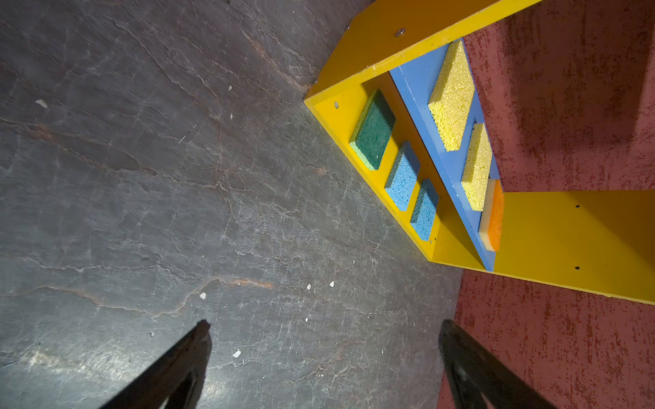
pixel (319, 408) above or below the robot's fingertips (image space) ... below
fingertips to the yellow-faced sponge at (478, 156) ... 15.4 in
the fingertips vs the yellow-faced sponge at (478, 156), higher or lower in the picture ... lower
